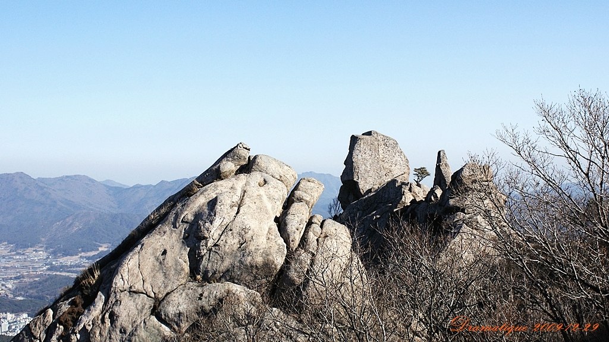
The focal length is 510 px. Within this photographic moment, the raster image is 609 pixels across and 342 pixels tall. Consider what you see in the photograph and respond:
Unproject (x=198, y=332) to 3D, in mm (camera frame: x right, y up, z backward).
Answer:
(-3919, -6006, -18875)

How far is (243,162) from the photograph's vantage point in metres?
25.7

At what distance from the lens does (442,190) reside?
29891 mm

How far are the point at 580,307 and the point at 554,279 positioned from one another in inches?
90.4

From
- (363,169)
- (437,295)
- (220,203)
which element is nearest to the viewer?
(437,295)

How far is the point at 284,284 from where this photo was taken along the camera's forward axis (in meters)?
20.4

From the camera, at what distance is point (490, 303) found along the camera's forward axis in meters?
19.2

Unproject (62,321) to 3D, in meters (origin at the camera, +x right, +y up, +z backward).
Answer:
(-9.56, -5.95, -20.11)

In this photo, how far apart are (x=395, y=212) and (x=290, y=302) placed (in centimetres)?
1225

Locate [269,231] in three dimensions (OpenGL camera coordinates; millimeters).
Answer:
(-1469, -2537, -21469)

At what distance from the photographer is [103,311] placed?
19.7 meters

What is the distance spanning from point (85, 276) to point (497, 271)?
684 inches

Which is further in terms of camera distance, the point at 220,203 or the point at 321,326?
the point at 220,203

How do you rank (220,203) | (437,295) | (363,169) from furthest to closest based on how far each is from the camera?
(363,169) > (220,203) > (437,295)

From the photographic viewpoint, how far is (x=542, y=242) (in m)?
18.8

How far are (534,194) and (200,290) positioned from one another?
14.2 m

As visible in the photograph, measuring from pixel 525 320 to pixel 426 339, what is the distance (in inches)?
160

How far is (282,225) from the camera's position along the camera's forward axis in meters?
22.0

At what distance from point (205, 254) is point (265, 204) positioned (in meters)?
3.42

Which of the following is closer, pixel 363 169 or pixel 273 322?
pixel 273 322

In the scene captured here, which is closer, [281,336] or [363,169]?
[281,336]

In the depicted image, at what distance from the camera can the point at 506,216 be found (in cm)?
2212

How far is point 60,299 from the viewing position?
22078 millimetres
